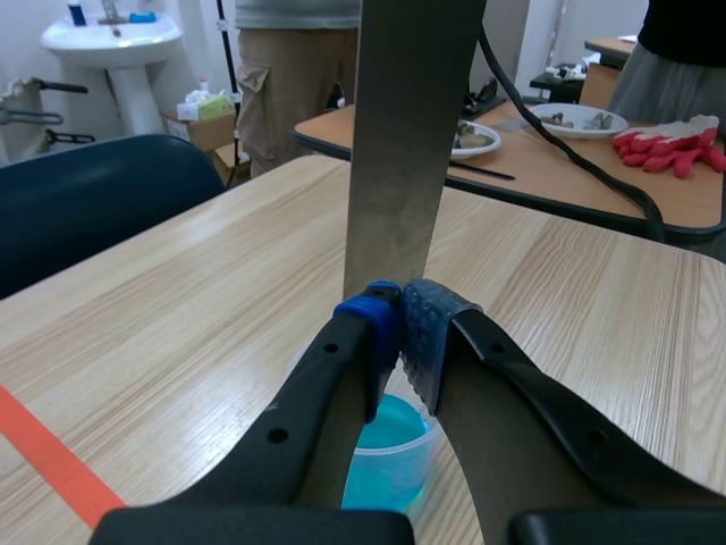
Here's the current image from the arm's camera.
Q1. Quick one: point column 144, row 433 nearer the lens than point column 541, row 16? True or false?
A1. True.

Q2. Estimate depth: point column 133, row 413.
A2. 326 millimeters.

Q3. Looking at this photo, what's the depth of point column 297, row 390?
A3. 80 millimeters.

